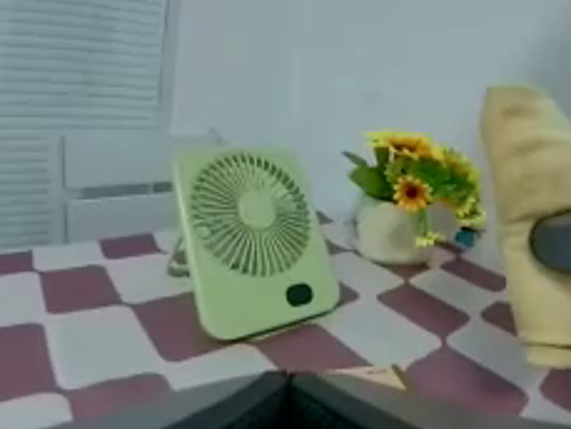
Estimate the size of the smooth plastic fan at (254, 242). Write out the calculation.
Physical span ≈ 15.8 cm
Endpoints: (232, 147), (274, 329)
Span in pixels = sqrt((274 - 232)^2 + (329 - 147)^2) = 187 px
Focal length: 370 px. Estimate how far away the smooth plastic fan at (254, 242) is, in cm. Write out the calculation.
Distance from the camera = focal length * physical span / span in pixels = 370 * 15.8 / 187 = 31.3 cm
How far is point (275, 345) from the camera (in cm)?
27.5
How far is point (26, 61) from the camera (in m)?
0.60
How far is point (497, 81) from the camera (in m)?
0.47
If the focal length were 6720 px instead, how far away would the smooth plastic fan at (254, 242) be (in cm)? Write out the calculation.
Distance from the camera = focal length * physical span / span in pixels = 6720 * 15.8 / 187 = 567.8 cm
